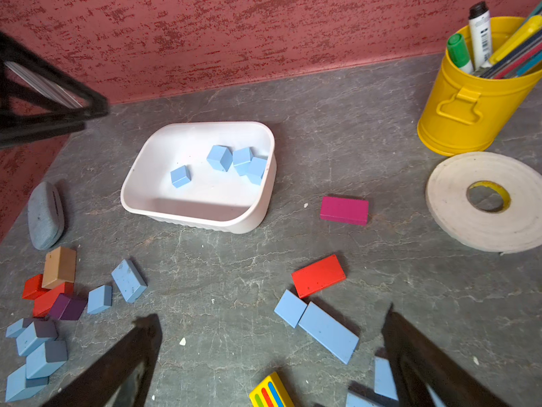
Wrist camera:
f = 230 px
Operator: I'm trying to tell which is farther from the camera, point <408, 246> or point <45, 270>.
Robot: Point <45, 270>
Operator: How far from the camera would you say point <453, 174> is?
Robot: Around 29.4 centimeters
Operator: How much is the distance from point <234, 47> to point <101, 386>?
Robot: Around 52.8 centimeters
